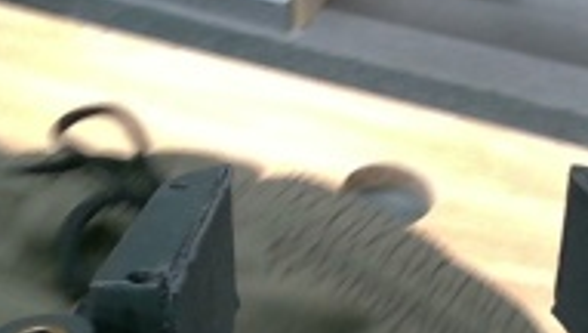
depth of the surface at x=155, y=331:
6.9 centimetres
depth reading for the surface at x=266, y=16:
168.8 centimetres
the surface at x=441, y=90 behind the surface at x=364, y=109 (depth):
106.6 centimetres
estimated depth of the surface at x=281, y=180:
29.5 centimetres
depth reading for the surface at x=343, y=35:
167.2 centimetres
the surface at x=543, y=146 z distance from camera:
39.1 centimetres
